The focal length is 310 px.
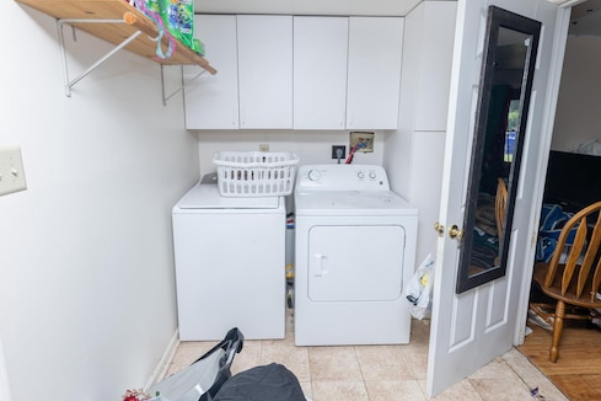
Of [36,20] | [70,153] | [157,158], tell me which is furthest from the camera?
[157,158]

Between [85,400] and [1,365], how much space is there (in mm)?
460

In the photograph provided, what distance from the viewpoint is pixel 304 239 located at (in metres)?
1.83

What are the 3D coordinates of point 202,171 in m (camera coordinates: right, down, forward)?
(-0.82, -0.25, 2.54)

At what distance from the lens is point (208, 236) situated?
1.84 metres

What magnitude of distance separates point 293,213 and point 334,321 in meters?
0.86

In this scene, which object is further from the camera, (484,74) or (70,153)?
(484,74)

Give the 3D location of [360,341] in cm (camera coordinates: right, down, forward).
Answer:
(38, 87, 202)

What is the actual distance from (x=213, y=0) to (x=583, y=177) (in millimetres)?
2951

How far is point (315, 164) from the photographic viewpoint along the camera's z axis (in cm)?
249

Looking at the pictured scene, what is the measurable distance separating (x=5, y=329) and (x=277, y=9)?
1.99m

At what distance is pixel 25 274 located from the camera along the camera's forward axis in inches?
33.4

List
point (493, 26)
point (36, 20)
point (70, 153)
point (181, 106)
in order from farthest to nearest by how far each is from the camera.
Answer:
point (181, 106) → point (493, 26) → point (70, 153) → point (36, 20)

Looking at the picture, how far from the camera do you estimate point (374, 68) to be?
2080 mm

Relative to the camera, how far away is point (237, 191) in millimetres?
1959

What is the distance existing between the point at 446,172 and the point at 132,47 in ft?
4.89

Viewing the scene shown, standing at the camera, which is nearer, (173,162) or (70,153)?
(70,153)

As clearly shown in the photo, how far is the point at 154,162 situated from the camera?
1648mm

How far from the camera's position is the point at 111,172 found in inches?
48.8

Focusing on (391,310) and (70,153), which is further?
(391,310)

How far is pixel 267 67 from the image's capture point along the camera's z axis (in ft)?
6.74

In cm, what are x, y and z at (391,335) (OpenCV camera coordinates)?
(57, 83, 201)

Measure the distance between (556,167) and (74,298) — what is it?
327cm
